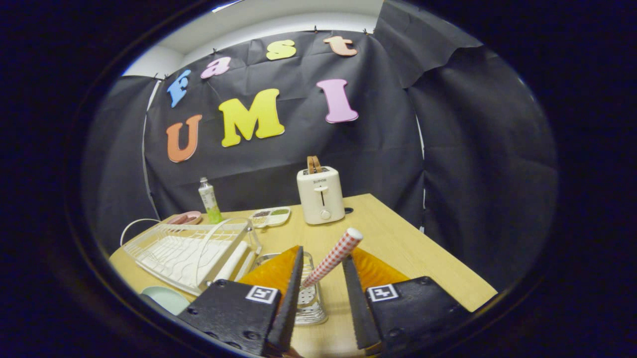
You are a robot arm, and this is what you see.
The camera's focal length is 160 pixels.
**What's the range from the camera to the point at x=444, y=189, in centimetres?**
62.8

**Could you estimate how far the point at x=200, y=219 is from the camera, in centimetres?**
58.7

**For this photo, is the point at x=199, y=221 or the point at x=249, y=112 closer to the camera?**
point at x=199, y=221

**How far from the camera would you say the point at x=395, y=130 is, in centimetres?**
76.4

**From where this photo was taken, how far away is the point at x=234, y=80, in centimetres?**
66.9

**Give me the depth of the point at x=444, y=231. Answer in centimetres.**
62.4

